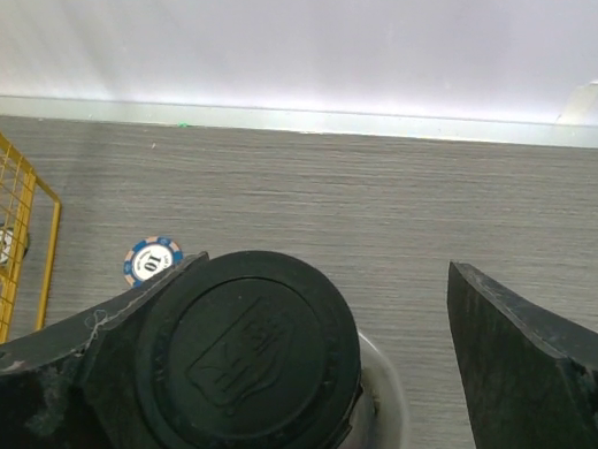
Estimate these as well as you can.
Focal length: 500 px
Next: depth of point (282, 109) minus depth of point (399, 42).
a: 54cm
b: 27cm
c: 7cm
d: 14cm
c: 7cm
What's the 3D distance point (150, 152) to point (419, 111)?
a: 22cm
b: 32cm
a: 22cm
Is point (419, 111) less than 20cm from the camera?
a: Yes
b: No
b: No
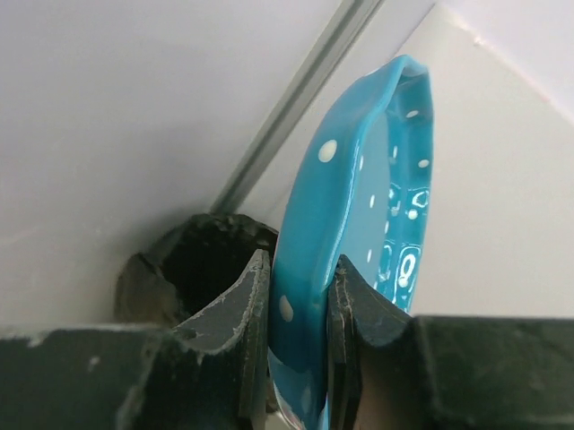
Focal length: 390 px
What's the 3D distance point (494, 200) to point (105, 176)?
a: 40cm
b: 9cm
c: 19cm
a: 40cm
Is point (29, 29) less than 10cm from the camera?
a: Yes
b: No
b: No
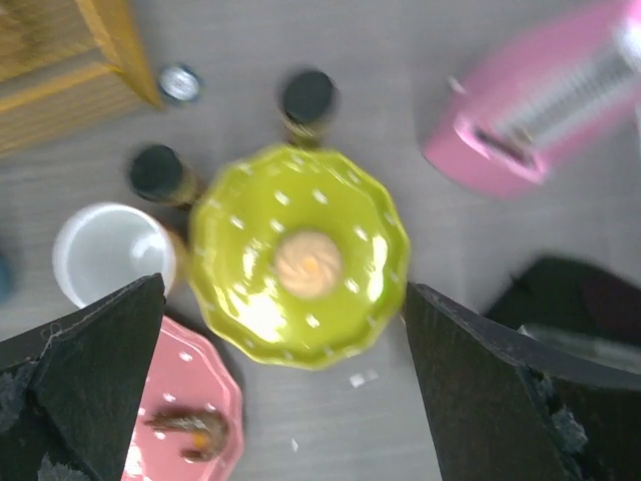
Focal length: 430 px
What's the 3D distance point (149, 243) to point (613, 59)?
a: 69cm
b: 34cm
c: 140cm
b: 34cm
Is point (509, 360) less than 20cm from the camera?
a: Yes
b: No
a: Yes
